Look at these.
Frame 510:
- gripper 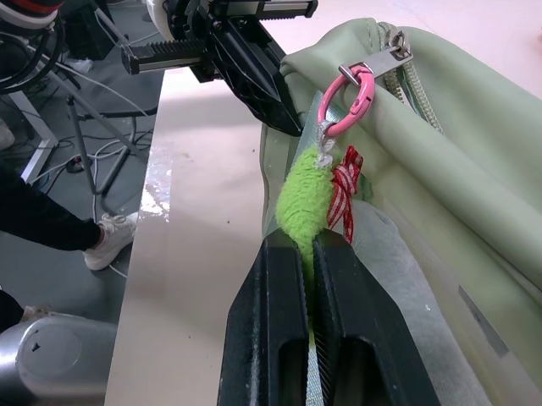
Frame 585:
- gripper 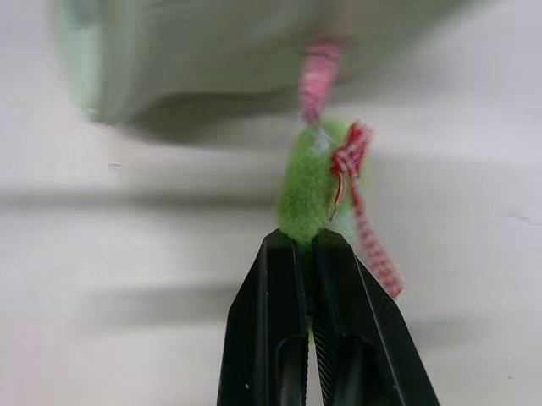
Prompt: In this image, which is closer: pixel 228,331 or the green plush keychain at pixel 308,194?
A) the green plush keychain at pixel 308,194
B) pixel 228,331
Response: B

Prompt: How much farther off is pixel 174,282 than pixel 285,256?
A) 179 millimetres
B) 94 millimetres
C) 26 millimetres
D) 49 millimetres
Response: D

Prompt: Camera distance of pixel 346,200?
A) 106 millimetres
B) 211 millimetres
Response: A

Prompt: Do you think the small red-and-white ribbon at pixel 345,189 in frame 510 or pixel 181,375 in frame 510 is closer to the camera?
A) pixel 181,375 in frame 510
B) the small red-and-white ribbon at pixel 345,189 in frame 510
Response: B

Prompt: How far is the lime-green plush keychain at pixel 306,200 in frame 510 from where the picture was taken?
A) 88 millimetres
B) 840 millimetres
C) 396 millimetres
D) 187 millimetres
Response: A

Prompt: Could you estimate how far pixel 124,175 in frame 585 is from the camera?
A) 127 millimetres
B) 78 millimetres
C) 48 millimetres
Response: A

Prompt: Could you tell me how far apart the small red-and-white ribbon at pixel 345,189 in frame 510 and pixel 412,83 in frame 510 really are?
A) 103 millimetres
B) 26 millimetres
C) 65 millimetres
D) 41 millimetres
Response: C

